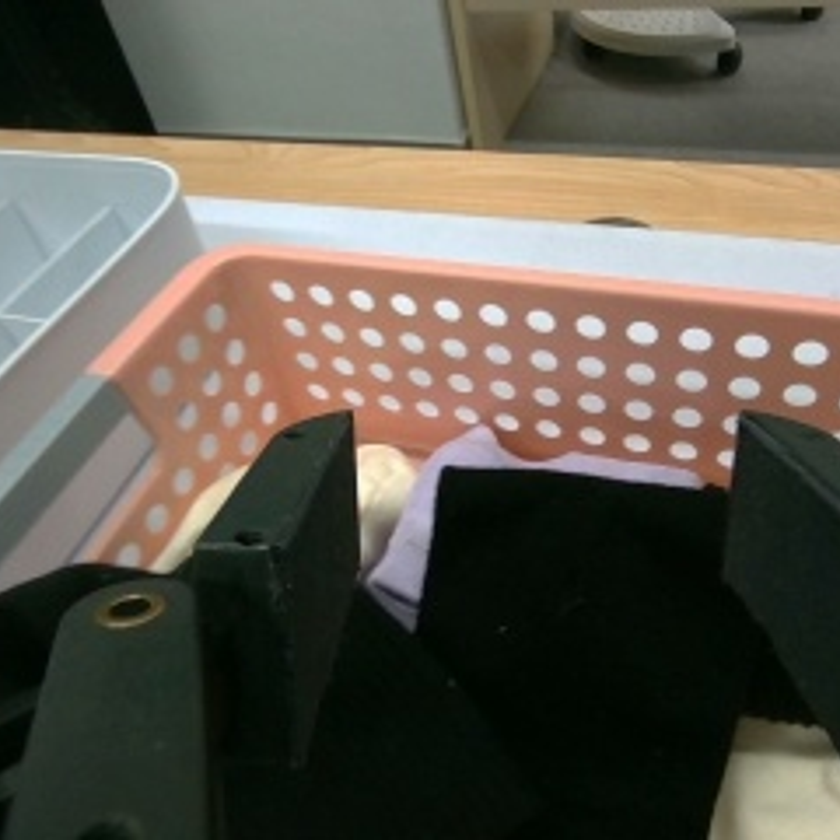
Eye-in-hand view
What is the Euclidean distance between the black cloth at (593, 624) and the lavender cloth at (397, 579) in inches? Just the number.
2.2
